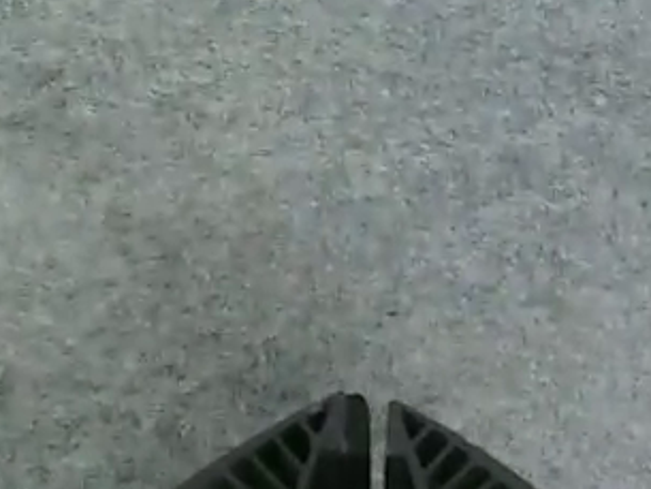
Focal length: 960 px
depth separation the point at <58, 152> to the point at <643, 184> = 8.9 cm
depth separation the point at <370, 370> to the point at <528, 253> = 5.3 cm
depth separation the point at <82, 191> to the point at <494, 97> = 9.5 cm
